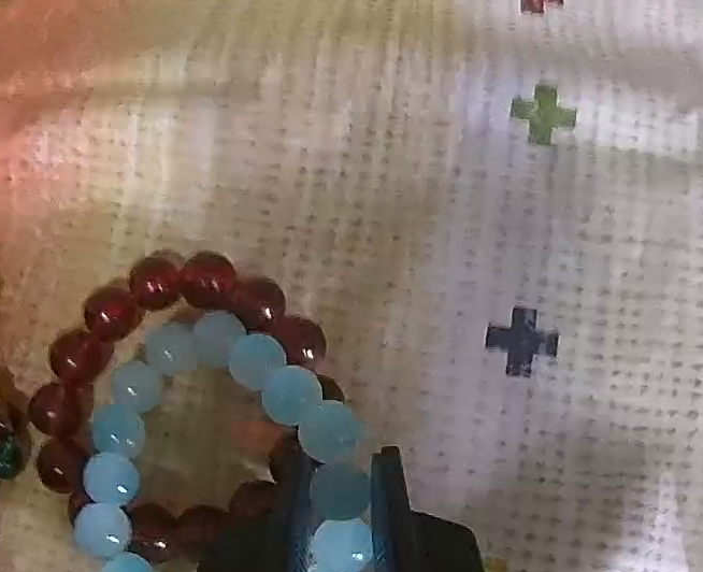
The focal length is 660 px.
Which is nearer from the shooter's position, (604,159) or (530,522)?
(530,522)

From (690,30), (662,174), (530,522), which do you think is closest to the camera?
(530,522)

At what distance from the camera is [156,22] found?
171 millimetres

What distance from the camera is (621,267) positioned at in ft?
0.47

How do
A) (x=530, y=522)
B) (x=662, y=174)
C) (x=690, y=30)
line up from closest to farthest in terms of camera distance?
(x=530, y=522) < (x=662, y=174) < (x=690, y=30)

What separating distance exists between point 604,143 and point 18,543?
0.556 feet

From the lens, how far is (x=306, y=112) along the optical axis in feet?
0.52

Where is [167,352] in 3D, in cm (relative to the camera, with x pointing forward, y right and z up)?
(14.3, -4.1, -1.4)

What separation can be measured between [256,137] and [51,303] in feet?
0.21

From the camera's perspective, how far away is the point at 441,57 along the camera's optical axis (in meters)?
0.16

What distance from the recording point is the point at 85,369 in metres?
0.14

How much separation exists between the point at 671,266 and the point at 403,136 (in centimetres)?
7.1

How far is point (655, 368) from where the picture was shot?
13.7 cm

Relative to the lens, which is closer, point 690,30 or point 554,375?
point 554,375

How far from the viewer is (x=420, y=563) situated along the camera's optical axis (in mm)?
85

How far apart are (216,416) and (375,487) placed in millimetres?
47

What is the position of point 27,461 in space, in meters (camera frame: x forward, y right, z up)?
(0.137, -0.076, -0.040)

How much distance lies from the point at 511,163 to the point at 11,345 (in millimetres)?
130

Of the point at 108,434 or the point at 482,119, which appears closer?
the point at 108,434

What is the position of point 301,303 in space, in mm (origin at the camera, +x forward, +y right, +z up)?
(148, -11, -4)

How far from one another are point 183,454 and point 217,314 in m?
0.03

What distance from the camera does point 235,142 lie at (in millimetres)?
157

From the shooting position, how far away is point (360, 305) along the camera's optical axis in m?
0.15
